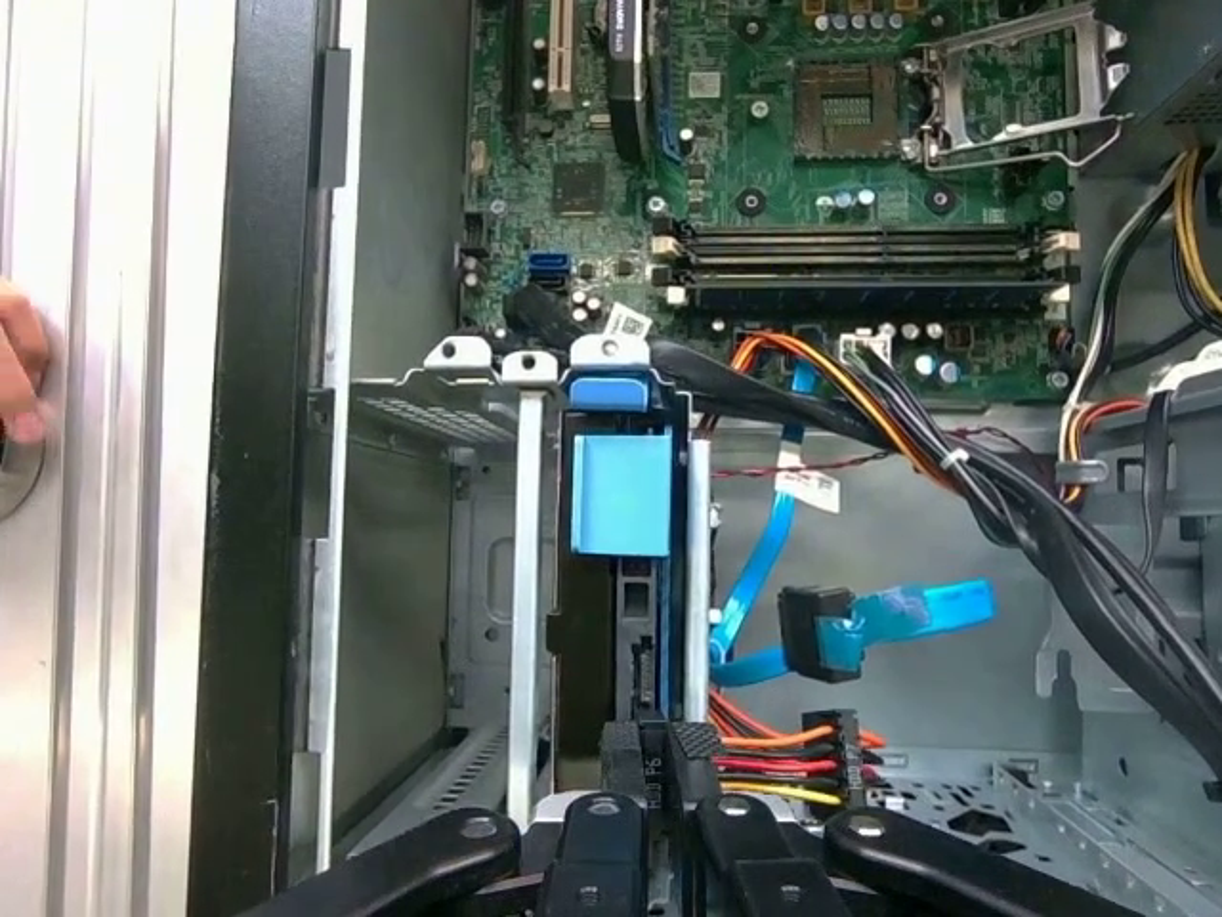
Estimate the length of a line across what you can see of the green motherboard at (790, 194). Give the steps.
Physical size ≈ 24.4 cm
Edges: (469, 181), (1072, 207)
Apparent size = √((1072 − 469)² + (207 − 181)²) = 604 px
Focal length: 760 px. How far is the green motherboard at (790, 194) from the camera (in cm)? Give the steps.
Depth = focal length × physical size / apparent size = 760 × 24.4 / 604 = 30.7 cm
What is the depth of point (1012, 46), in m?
0.297
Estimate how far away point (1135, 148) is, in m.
0.284
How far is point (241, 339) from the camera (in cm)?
15.5
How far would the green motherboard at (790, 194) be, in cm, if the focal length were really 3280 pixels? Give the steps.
Depth = focal length × physical size / apparent size = 3280 × 24.4 / 604 = 132.5 cm
